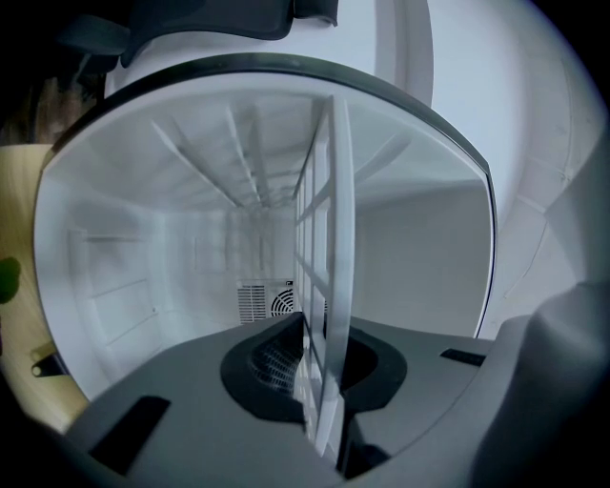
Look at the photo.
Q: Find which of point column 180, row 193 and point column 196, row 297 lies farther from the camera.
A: point column 196, row 297
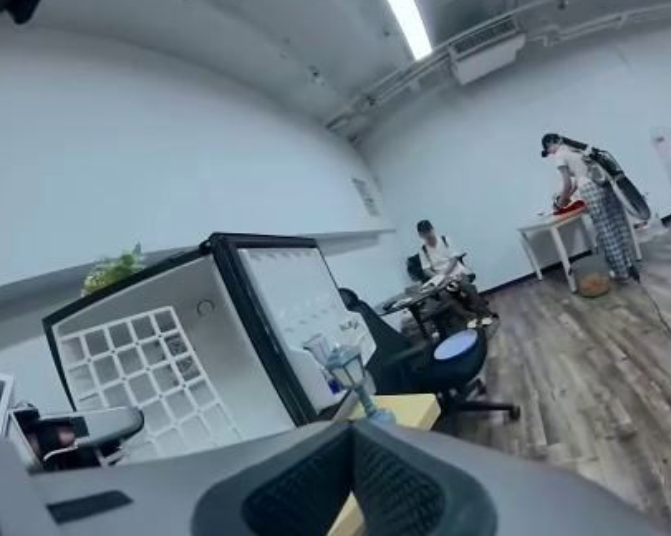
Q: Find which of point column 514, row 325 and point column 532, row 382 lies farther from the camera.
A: point column 514, row 325
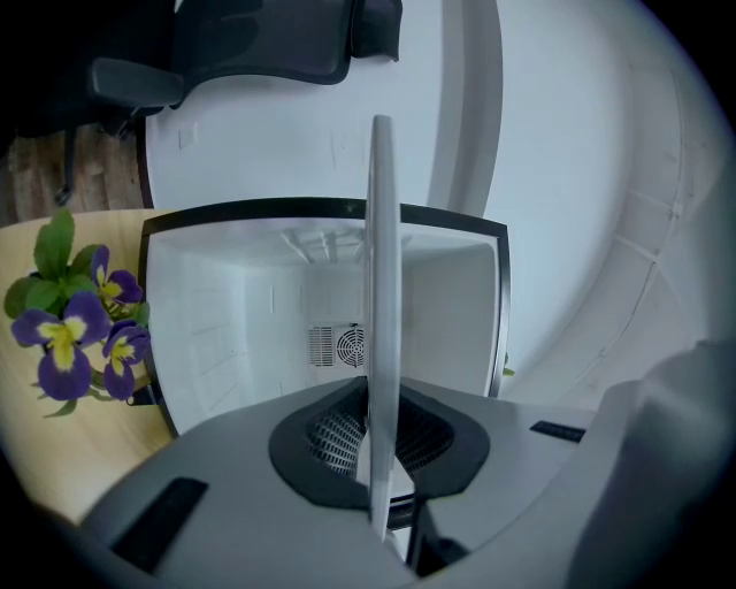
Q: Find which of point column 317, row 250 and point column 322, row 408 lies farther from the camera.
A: point column 317, row 250
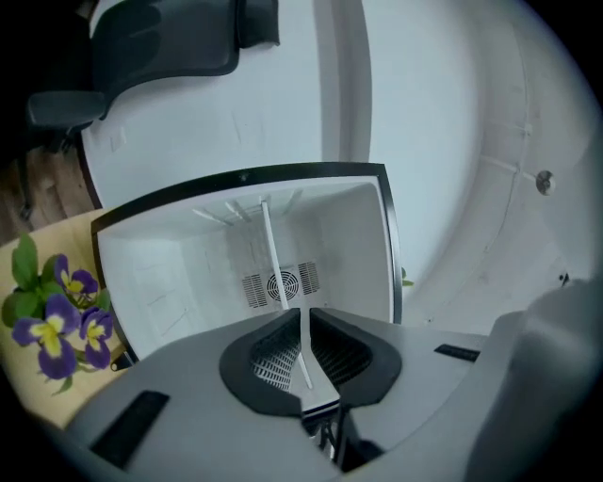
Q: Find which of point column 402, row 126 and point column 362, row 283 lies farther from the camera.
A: point column 402, row 126
